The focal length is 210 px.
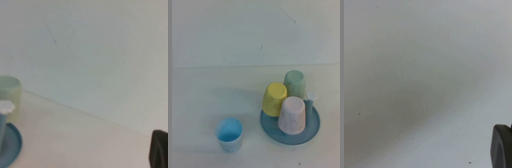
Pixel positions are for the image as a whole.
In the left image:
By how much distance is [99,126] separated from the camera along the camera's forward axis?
61.3 cm

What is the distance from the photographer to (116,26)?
0.506m

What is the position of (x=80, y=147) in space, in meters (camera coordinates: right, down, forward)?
(-0.007, 0.157, 0.518)

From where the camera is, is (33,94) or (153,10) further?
(33,94)

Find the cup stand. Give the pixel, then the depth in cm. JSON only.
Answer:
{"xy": [10, 147], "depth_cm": 45.8}

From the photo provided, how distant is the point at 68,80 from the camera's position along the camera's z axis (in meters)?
0.614

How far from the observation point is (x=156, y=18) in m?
0.478

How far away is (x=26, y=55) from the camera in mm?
611

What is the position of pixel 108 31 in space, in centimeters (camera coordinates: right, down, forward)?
(5.9, -12.8, 51.6)

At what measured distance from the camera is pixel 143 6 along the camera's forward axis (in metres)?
0.473

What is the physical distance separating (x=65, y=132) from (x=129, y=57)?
0.254 meters

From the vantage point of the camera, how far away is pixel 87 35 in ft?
1.749

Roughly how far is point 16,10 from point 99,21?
8.85 inches

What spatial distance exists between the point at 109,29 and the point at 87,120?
0.267 metres

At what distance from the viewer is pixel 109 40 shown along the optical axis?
0.526 m

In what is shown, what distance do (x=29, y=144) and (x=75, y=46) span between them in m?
0.270

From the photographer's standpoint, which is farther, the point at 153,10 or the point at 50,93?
the point at 50,93
